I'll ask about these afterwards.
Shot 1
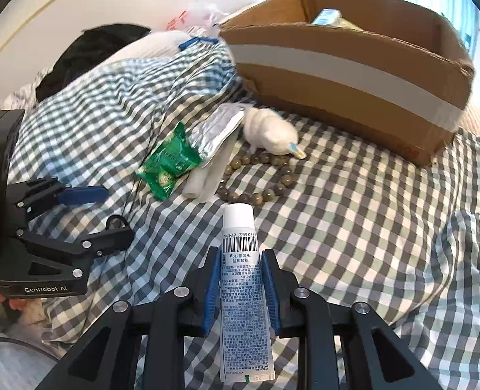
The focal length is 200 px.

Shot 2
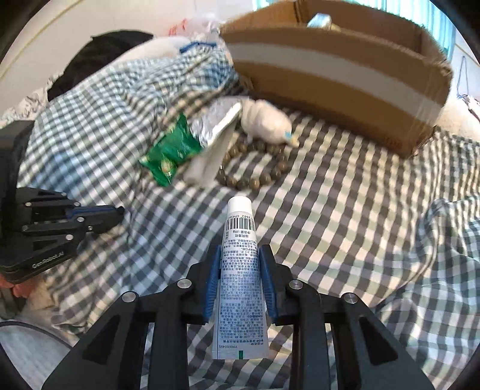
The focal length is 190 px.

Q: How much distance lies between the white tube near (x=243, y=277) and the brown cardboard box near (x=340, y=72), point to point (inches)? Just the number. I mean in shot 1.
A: 7.4
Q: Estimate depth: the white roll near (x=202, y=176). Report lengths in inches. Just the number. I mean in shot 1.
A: 8.4
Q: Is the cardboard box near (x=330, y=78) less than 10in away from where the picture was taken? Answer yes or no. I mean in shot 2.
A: Yes
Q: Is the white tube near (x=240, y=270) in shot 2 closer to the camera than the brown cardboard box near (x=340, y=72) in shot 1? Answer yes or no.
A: Yes
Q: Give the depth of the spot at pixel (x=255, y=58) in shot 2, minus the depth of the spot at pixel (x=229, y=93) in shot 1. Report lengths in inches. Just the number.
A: -4.1
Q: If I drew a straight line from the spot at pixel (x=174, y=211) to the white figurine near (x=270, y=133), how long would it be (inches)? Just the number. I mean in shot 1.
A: 4.9
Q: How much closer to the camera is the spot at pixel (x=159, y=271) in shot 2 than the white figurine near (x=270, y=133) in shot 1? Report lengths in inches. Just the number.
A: 1.3
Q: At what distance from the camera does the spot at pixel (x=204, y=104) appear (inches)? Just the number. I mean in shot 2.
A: 10.3
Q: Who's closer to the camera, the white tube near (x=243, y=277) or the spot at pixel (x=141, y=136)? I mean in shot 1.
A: white tube near (x=243, y=277)
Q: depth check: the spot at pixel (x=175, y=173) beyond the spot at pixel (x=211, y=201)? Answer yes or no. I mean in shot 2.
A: Yes
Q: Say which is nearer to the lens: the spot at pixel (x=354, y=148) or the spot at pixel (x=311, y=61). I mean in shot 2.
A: spot at pixel (x=311, y=61)
